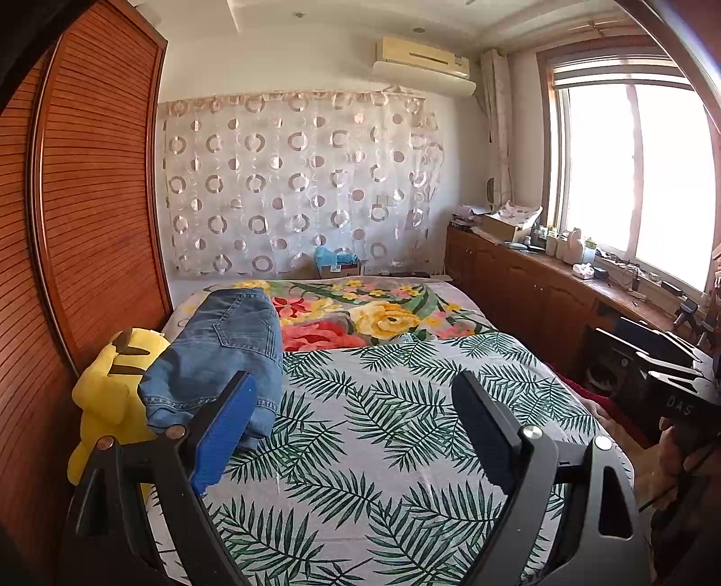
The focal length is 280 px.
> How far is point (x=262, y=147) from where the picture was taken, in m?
I'd say 1.621m.
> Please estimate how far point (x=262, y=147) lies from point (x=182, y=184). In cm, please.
They're about 63.6cm apart.
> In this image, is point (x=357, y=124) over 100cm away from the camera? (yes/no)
yes
